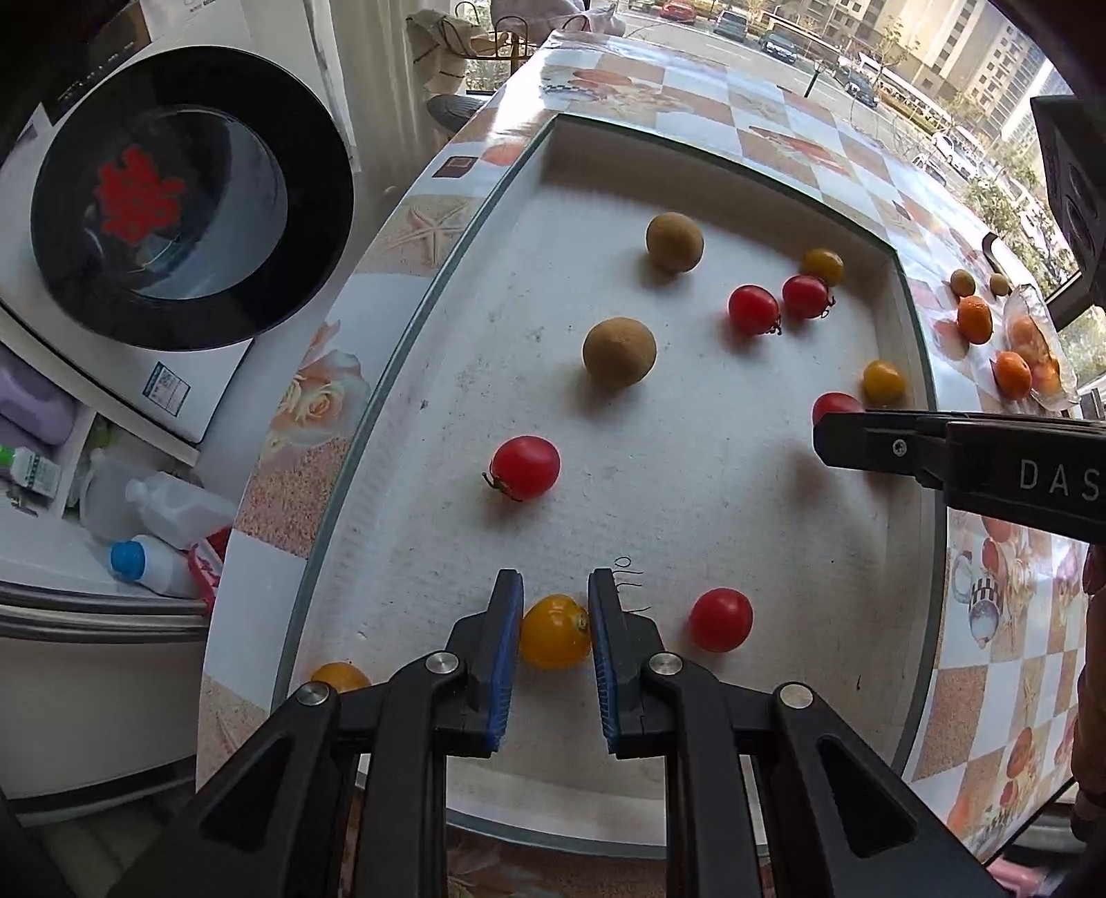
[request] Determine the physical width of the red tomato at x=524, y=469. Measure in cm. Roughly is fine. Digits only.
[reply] 2
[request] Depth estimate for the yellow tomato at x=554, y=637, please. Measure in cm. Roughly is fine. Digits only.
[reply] 11
